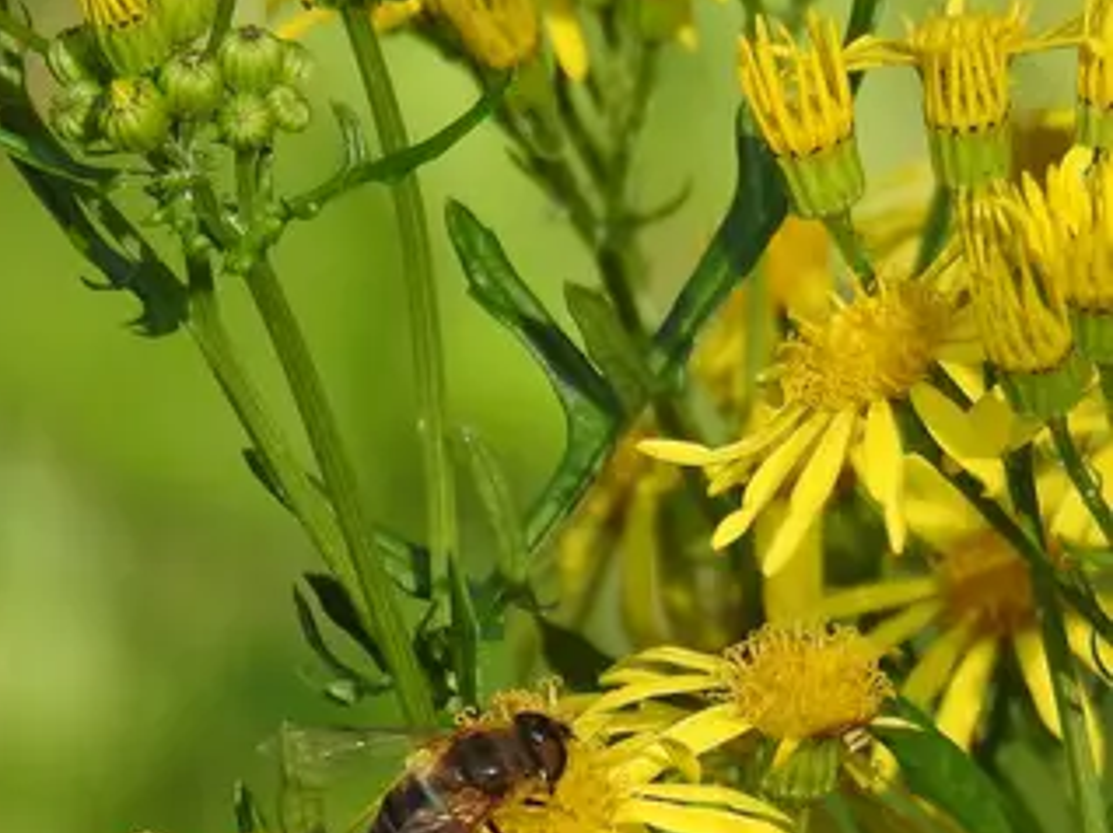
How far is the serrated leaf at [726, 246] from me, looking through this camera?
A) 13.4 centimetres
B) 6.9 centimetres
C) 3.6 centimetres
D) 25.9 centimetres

D

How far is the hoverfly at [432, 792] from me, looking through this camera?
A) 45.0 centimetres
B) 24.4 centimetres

B

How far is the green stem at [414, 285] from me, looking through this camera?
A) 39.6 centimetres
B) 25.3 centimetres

B

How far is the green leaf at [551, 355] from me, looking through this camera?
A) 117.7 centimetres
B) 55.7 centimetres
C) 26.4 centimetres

C

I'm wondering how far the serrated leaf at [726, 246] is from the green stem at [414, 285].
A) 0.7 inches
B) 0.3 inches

A

